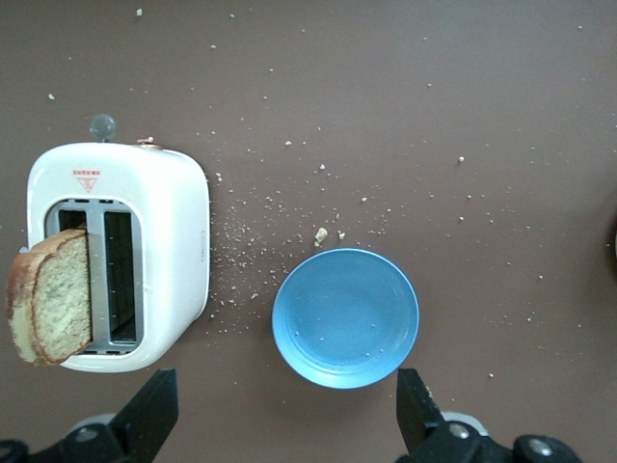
Please find the distance between the toast slice and the gripper's fingertips. (Unit: centimetres) Digits only.

24.2

Please find the distance between the toaster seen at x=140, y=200 and the gripper's fingertips. (Unit: centimetres) Digits only.

24.2

Please find the distance between the blue plate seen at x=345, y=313 and the gripper's fingertips. (Unit: centimetres) Digits only.

36.2

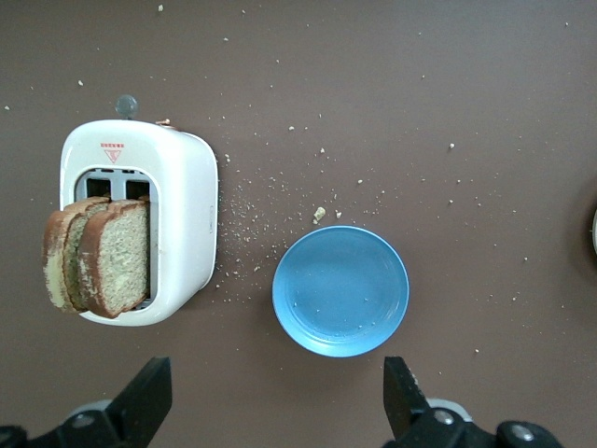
Please find the distance between the toast slice seen at x=115, y=240 and the gripper's fingertips. (Unit: centimetres) Digits only.

23.6

Please find the distance between the blue plate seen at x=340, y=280 and the gripper's fingertips. (Unit: centimetres) Digits only.

38.1

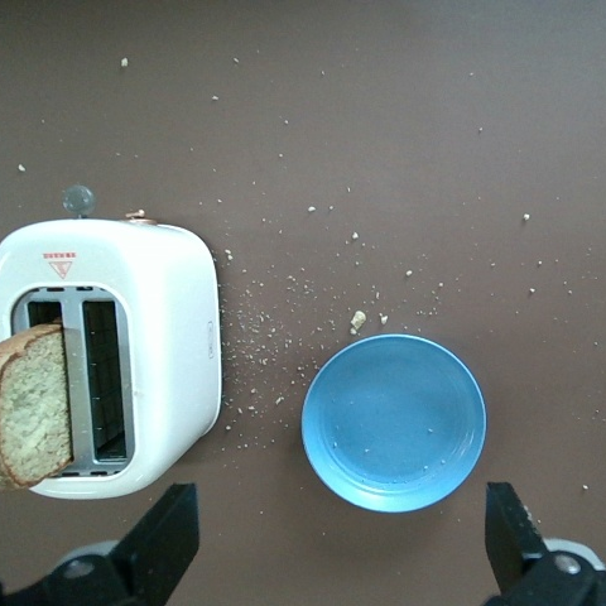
Please find the distance between the toaster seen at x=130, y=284 and the gripper's fingertips. (Unit: centimetres) Digits only.

27.7

Please find the distance between the slice seen at x=18, y=404 and the gripper's fingertips. (Unit: centimetres) Digits only.

28.5

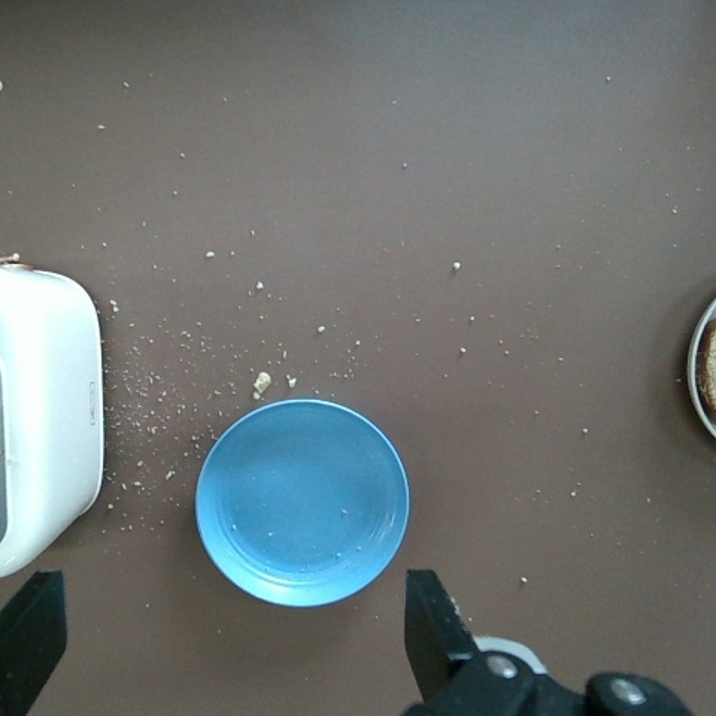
Please find the distance between the blue plate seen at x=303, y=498 and the gripper's fingertips. (Unit: centimetres) Digits only.

39.5

Please find the distance between the toaster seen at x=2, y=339 and the gripper's fingertips. (Unit: centimetres) Digits only.

28.4

